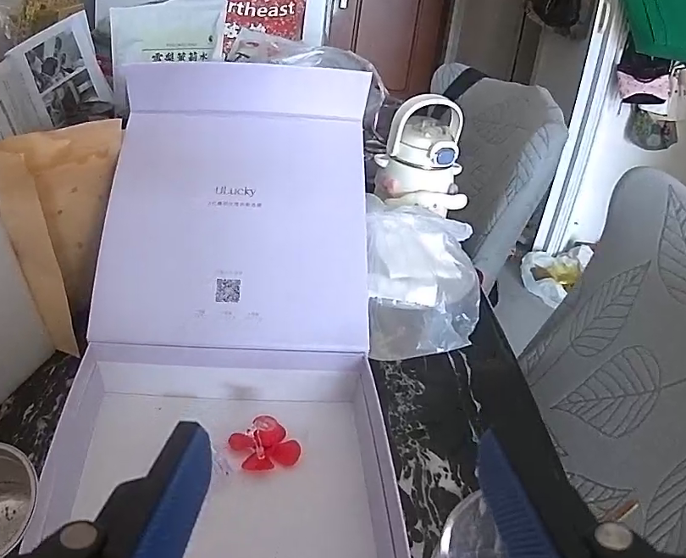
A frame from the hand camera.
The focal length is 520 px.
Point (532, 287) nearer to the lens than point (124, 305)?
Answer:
no
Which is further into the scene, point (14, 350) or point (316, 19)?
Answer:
point (316, 19)
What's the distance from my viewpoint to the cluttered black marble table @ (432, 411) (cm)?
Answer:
approx. 44.4 cm
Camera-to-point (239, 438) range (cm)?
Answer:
approx. 38.2 cm
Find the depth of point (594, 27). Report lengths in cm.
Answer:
approx. 166.5 cm
